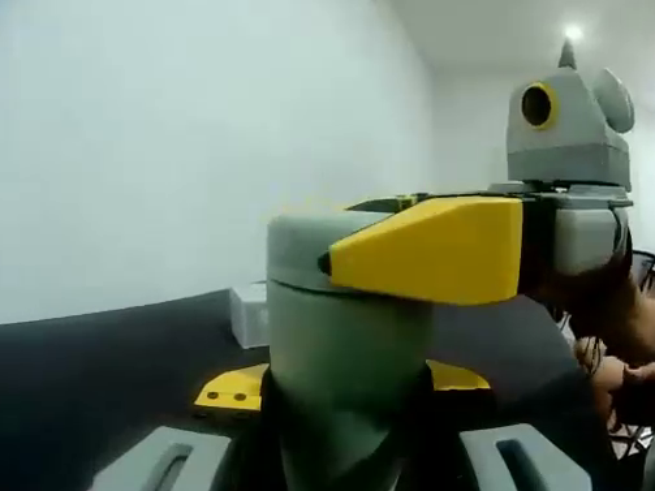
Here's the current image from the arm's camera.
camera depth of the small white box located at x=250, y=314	31.6 cm
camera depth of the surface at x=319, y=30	76.7 cm
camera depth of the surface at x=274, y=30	60.7 cm
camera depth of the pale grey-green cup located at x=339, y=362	7.3 cm
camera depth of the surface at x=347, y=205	102.2 cm
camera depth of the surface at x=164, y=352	27.6 cm
